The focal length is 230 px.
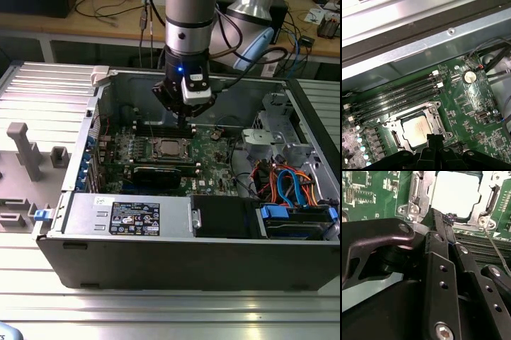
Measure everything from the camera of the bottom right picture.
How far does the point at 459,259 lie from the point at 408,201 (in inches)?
4.91

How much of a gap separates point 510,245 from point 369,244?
7.66 inches

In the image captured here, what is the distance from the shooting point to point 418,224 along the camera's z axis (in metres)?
0.14

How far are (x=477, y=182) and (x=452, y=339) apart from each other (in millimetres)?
170

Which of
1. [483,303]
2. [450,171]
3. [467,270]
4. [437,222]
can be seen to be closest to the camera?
[483,303]

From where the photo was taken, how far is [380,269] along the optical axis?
10.7 centimetres

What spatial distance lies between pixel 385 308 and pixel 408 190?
6.53 inches

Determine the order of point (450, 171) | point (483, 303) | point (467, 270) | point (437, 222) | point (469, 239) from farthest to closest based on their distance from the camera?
point (469, 239), point (450, 171), point (437, 222), point (467, 270), point (483, 303)

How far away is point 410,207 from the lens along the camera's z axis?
224 mm

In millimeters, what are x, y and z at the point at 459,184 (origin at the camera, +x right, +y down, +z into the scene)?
(30, -65, 205)

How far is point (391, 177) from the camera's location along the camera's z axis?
0.21 meters

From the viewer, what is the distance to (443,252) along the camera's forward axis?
0.11 m

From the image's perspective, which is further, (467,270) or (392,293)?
(467,270)

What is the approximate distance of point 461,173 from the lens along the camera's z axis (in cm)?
19.9

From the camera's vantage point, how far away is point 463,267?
10.9 centimetres

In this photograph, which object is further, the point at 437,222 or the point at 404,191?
the point at 404,191

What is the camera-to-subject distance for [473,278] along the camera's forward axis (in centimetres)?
10.0

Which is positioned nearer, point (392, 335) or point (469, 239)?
point (392, 335)

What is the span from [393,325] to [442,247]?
0.181 ft

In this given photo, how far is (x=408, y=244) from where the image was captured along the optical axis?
0.355 ft

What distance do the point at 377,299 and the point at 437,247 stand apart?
1.82 inches

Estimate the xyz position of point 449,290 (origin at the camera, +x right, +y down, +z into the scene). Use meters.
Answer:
(0.008, 0.012, 0.083)

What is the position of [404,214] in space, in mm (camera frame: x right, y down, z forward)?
(-23, -42, 233)
